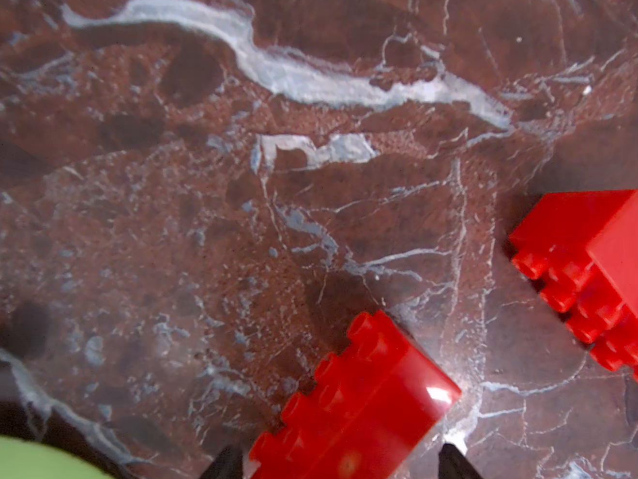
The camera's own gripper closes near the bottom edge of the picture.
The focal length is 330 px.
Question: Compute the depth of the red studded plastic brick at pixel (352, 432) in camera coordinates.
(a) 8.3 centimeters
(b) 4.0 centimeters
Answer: (a) 8.3 centimeters

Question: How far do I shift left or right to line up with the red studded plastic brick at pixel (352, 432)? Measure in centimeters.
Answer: Right by 0.4 centimeters

